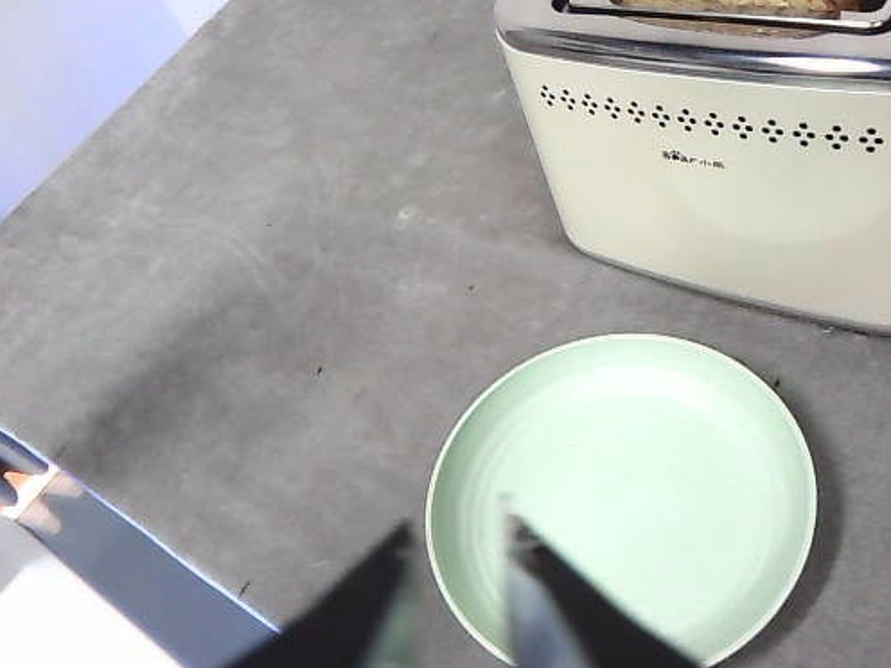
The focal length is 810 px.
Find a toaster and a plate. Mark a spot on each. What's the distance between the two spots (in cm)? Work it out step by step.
Toaster: pixel (820, 167), depth ≈ 35.5 cm
Plate: pixel (643, 451), depth ≈ 44.6 cm
Gap across the image ≈ 14.3 cm
Depth gap = 44.6 - 35.5 = 9.1 cm
Distance = √(gap across the image² + depth gap²) = √(14.3² + 9.1²) = 16.9 cm
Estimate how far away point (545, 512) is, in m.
0.444
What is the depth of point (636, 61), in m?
0.366
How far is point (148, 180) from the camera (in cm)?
78.6
